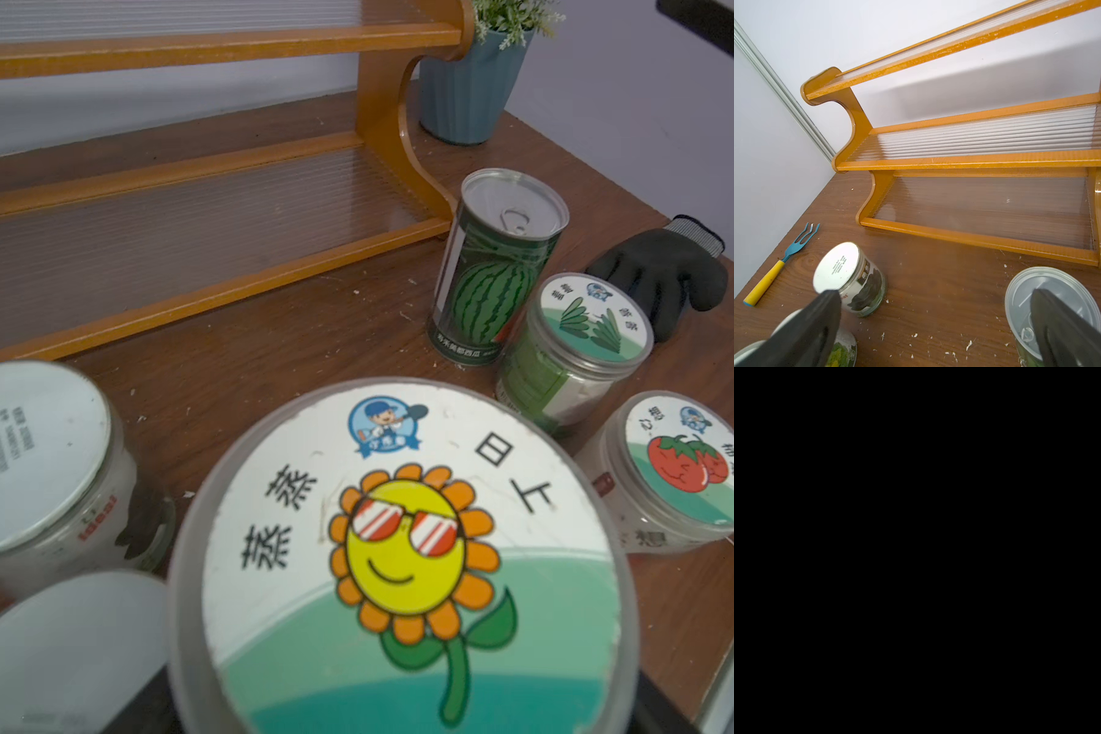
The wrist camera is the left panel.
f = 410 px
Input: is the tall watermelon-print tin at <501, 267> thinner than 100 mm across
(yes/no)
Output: Yes
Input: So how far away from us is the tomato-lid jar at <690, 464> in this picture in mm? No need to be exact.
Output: 228 mm
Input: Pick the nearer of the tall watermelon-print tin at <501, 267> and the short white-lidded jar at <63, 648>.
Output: The short white-lidded jar
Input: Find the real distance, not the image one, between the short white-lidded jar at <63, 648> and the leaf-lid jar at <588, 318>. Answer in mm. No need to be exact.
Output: 302 mm
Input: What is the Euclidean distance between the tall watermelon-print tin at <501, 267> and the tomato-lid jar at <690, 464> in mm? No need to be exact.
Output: 156 mm
